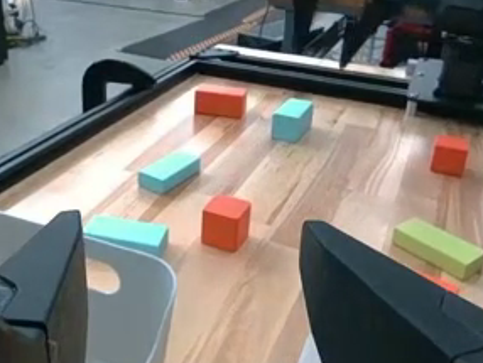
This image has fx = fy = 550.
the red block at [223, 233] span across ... 3.6 cm.
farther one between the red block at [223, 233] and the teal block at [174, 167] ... The teal block.
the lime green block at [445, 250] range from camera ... 40.3 cm.
